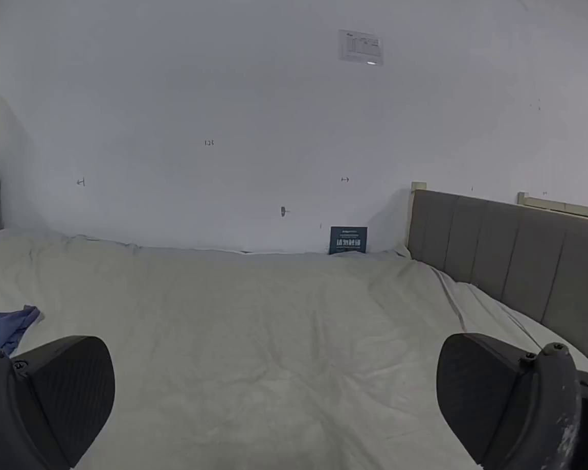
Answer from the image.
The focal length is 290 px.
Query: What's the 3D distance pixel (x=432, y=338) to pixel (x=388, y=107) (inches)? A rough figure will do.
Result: 42 inches
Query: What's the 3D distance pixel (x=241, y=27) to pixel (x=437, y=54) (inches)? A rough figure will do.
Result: 40 inches
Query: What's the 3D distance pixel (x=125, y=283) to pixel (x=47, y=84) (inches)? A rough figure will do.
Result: 47 inches
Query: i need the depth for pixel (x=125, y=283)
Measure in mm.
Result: 761 millimeters
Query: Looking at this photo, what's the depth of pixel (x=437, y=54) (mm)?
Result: 1203 millimeters
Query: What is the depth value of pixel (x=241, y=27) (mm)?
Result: 1067 millimeters
